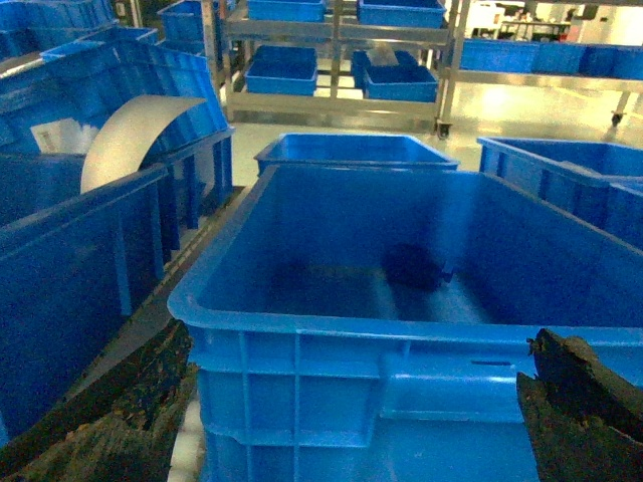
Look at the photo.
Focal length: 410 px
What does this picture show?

A large, nearly empty blue bin sits in the foreground with dark gripper parts at the lower edges, surrounded by more blue bins and a metal rack behind.

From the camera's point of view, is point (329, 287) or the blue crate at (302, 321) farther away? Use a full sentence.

Of the blue crate at (302, 321) and point (329, 287), the one with the larger depth is point (329, 287).

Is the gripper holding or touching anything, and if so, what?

The dark gripper parts are on either side of the front of the large blue bin, but it isn't clear whether they are touching it.

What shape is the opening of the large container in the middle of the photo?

Roughly rectangular

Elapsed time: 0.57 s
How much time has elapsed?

The elapsed time is 0.57 s.

